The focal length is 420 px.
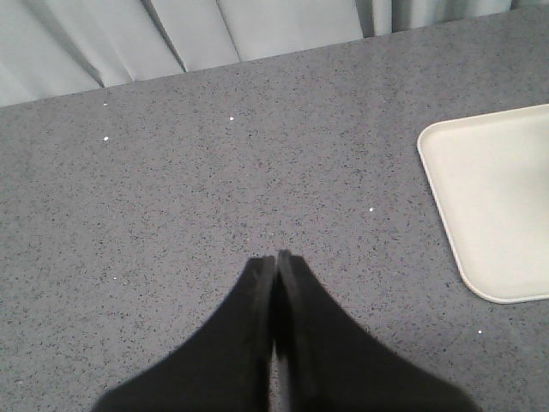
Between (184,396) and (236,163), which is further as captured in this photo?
(236,163)

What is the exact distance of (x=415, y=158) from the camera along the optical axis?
49.1 cm

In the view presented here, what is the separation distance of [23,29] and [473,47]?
2.046ft

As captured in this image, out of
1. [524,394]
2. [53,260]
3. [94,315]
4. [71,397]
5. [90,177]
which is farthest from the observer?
[90,177]

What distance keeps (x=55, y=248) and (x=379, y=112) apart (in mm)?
437

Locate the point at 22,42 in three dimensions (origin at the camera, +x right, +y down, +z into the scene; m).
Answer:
(-0.363, -0.208, 0.610)

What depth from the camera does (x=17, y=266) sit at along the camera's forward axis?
512 mm

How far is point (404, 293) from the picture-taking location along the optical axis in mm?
404

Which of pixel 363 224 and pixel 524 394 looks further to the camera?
pixel 363 224

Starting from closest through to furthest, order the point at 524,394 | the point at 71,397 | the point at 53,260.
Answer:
the point at 524,394 < the point at 71,397 < the point at 53,260

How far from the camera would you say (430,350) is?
14.59 inches

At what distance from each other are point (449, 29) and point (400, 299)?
413mm

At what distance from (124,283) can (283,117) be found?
288mm

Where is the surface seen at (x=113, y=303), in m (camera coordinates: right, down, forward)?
(-0.174, 0.126, 0.457)

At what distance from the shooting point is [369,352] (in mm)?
70

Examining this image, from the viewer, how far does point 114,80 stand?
0.678 m

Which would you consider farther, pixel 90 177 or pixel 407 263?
pixel 90 177

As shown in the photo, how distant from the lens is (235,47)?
64.4 cm

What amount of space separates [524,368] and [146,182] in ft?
1.481

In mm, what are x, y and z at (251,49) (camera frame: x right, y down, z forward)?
(-36, -211, 648)

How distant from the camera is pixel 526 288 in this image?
383 millimetres

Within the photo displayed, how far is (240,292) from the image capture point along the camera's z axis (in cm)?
9.6

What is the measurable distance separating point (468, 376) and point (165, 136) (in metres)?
0.457
